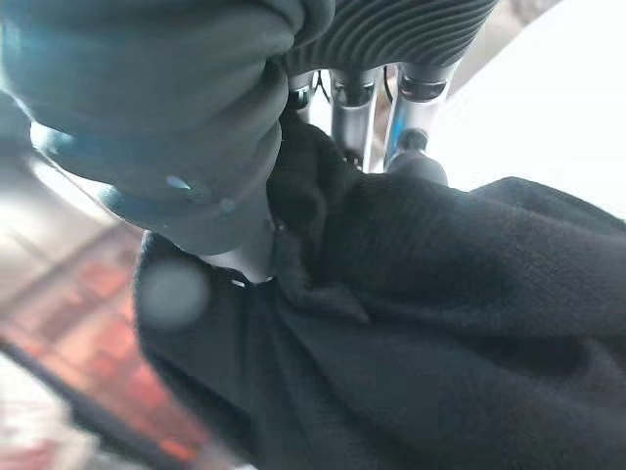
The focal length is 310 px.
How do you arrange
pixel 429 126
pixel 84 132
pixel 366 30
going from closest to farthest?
pixel 84 132 < pixel 366 30 < pixel 429 126

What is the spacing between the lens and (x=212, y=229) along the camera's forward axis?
0.062m

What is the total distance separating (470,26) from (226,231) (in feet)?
0.222

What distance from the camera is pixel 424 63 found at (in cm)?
7.8

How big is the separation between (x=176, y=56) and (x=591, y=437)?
90mm

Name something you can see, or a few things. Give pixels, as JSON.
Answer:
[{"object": "black cloth", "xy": [461, 293]}]

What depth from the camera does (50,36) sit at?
0.034 meters

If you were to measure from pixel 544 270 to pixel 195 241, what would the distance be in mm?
72

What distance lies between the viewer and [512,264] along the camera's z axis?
6.5cm

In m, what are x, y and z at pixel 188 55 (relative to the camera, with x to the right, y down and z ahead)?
(-0.013, -0.022, 0.036)

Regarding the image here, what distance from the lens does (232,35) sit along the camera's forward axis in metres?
0.038

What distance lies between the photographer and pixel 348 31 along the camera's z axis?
6.6 cm

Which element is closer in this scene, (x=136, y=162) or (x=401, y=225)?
(x=136, y=162)

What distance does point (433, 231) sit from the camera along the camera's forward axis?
71 millimetres

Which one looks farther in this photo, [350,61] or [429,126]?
[429,126]

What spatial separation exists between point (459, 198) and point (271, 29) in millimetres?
56

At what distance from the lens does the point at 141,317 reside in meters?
0.093

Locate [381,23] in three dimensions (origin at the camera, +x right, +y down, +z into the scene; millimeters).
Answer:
(17, -46, 64)
